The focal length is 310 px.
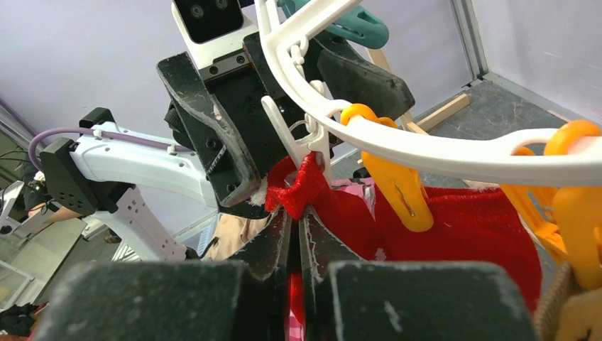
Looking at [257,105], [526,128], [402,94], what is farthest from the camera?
[526,128]

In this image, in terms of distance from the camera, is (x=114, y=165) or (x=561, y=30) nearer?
(x=114, y=165)

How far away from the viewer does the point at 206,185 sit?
1.085ft

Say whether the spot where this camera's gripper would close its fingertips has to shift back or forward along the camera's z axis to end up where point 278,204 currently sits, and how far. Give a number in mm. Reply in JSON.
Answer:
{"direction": "back", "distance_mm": 20}

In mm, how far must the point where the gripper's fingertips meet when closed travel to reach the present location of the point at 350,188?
470

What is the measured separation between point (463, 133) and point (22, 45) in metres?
0.910

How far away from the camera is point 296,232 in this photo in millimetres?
118

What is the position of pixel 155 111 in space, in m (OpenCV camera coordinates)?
(-0.345, -0.143, 0.735)

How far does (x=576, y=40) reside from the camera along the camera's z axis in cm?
44.9

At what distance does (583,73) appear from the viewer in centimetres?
46.5

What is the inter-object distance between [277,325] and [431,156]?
6.3 centimetres

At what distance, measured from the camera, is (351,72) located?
0.165m

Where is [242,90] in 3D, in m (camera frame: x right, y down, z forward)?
(-0.038, -0.053, 0.202)

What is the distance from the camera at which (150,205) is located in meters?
0.914

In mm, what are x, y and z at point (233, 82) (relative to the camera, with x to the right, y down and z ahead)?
(-43, -59, 201)

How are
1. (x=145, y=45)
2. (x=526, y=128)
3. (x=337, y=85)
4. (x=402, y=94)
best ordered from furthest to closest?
(x=145, y=45)
(x=526, y=128)
(x=337, y=85)
(x=402, y=94)

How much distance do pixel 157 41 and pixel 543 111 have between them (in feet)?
2.514

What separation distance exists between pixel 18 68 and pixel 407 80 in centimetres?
86.7

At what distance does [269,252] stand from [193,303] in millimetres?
53

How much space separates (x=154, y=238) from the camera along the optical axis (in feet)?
1.714

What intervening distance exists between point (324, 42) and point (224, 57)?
0.067m

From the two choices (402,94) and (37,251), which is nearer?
(402,94)

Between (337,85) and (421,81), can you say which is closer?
(337,85)

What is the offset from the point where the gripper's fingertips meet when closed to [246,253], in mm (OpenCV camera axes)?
(-13, 6, -66)

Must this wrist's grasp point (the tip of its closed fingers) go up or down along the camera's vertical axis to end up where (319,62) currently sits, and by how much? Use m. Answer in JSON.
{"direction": "up", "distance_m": 0.086}

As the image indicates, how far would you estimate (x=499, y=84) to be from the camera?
25.85 inches

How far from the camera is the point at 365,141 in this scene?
0.364ft
